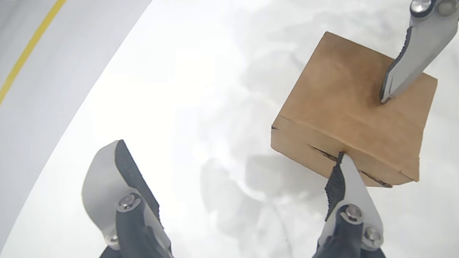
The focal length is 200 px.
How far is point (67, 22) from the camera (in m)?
1.183
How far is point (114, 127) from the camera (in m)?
0.247
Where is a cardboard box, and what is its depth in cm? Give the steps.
Position in the image: (332, 110)
Edges: (293, 89), (421, 144)
Span in the image = sqrt((421 - 293)**2 + (144 - 89)**2) = 139 px
True span ~ 8.2 cm
Distance = focal length * true span / span in the image = 200 * 8.2 / 139 = 11.8 cm
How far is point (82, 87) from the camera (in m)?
1.080
